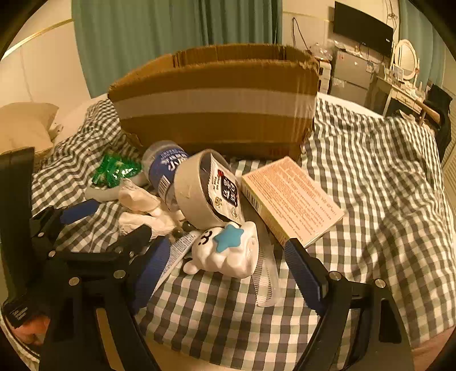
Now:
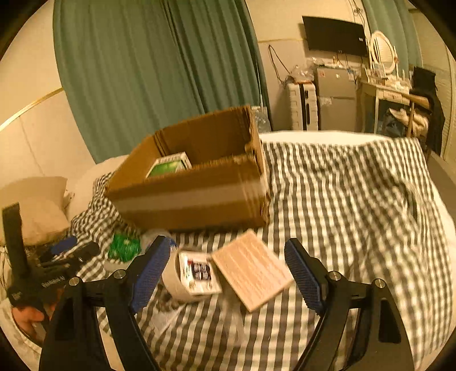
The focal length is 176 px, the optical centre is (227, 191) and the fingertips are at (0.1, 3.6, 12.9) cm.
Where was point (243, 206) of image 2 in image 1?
[288, 124]
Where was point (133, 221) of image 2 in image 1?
[135, 132]
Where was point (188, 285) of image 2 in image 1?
[214, 200]
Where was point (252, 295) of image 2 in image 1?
[299, 228]
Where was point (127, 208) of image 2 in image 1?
[134, 113]
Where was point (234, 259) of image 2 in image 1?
[272, 184]
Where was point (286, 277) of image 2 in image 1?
[336, 214]
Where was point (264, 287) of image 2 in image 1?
[314, 221]
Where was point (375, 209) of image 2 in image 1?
[400, 173]
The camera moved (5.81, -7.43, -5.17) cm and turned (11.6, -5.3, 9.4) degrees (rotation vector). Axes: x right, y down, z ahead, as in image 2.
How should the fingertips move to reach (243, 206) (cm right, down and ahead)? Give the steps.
Same point in image 1: (288, 124)
Lens distortion: too large to triangulate
Estimated depth ≈ 25.1 cm
Right of the camera = (x - centre x) · depth / focal length = (243 - 227) · 25.1 / 176 = 2.3 cm
Down from the camera = (y - centre y) · depth / focal length = (206 - 191) · 25.1 / 176 = 2.1 cm
From the fingertips = (right, down, depth) - fingertips = (2.3, 2.1, 25.1) - (0.1, 3.6, 12.9) = (2.2, -1.5, 12.2) cm
Between the fingers? no
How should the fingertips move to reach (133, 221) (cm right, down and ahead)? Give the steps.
Same point in image 1: (135, 132)
Lens distortion: too large to triangulate
Estimated depth ≈ 29.8 cm
Right of the camera ≈ -17.9 cm
Down from the camera ≈ 5.6 cm
From the fingertips = (right, down, depth) - fingertips = (-17.9, 5.6, 29.8) - (0.1, 3.6, 12.9) = (-18.0, 2.0, 16.9) cm
Between the fingers? no
